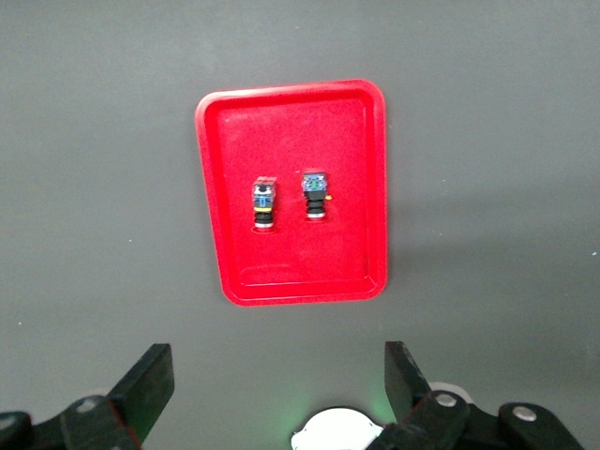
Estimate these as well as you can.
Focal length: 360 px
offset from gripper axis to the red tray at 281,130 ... 22 mm to the left and 174 mm up
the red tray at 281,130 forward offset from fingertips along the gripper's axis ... 391 mm
